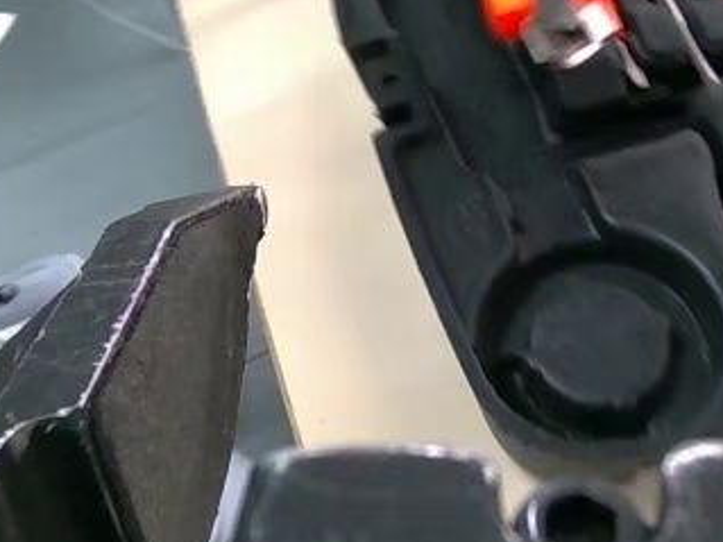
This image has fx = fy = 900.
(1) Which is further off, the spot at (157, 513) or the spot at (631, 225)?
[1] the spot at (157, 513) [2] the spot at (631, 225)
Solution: 2
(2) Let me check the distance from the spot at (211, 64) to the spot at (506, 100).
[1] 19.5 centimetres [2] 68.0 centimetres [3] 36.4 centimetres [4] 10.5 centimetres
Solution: 4
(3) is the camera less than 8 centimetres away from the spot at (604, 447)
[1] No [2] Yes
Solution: 1
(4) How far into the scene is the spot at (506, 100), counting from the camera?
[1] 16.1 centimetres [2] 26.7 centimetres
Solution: 2
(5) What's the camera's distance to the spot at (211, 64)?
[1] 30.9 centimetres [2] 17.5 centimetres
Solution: 1
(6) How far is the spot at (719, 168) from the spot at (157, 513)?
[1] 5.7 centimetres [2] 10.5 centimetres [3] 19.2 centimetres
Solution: 3
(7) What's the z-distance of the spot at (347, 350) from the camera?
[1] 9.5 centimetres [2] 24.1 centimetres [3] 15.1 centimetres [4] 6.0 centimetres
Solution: 2
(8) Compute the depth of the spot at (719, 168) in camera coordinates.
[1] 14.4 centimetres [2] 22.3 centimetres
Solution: 2
